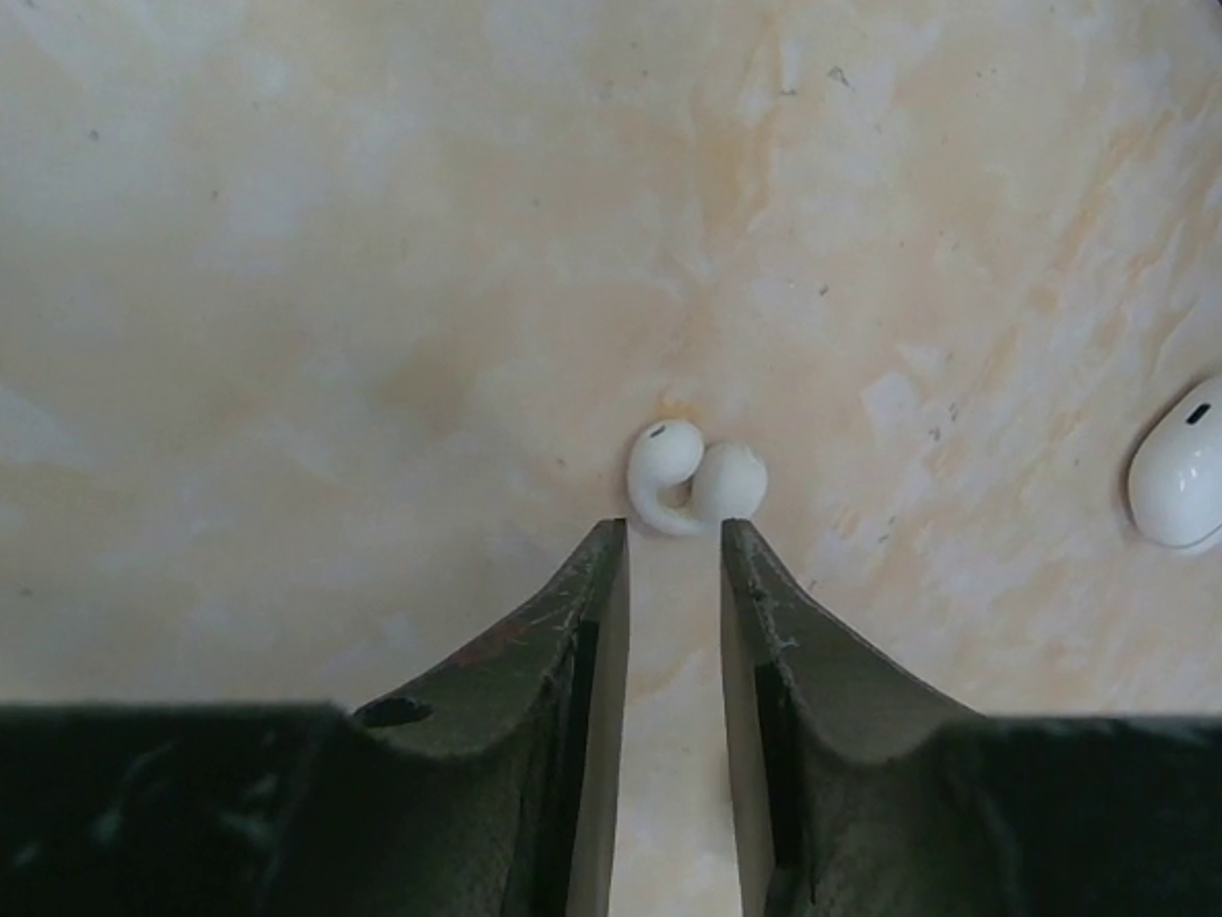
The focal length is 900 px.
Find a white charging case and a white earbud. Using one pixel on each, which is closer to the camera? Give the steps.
White charging case: pixel (1204, 463), depth ≈ 24.5 cm
White earbud: pixel (669, 457), depth ≈ 16.5 cm
Depths: 16.5 < 24.5
Closer to the camera: white earbud
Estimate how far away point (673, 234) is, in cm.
16.0
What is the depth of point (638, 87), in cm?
14.7
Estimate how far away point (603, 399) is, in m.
0.164
